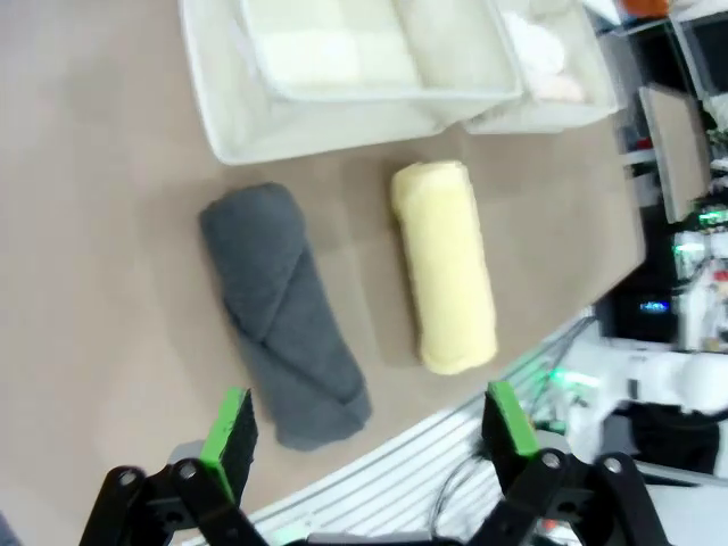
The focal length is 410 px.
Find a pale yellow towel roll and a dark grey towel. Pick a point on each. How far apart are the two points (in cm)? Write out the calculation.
Pale yellow towel roll: pixel (433, 198), depth ≈ 38.4 cm
Dark grey towel: pixel (302, 364), depth ≈ 29.7 cm
Offset in the image plane ≈ 17.9 cm
Depth offset = 38.4 - 29.7 = 8.7 cm
Distance = √(offset in the image plane² + depth offset²) = √(17.9² + 8.7²) = 19.9 cm
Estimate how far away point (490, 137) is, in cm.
52.3
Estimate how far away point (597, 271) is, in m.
0.678
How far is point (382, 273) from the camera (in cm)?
42.1
